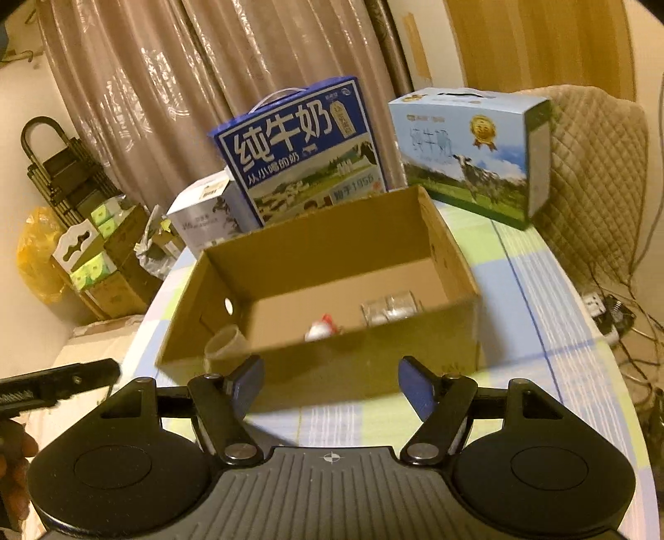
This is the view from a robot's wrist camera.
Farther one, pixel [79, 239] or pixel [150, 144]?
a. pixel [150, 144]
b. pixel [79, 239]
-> a
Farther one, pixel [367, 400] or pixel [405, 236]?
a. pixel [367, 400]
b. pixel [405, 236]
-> b
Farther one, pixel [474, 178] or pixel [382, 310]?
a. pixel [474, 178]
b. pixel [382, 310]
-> a
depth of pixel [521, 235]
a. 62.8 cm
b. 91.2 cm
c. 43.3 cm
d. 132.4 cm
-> c
